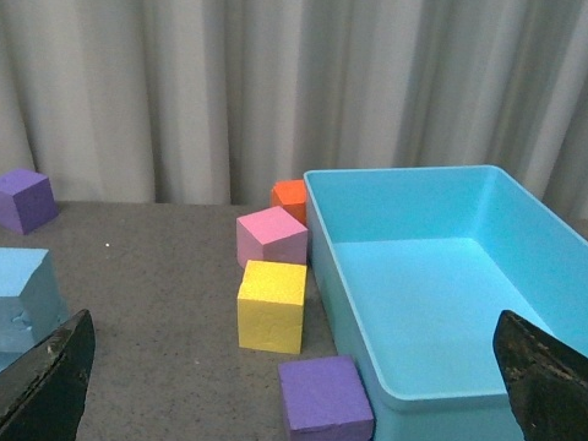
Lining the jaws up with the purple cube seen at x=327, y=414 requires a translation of forty-nine millimetres right and two hundred twenty millimetres down.
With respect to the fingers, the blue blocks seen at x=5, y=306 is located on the left.
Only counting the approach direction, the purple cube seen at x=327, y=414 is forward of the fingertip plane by one hundred forty-seven millimetres.
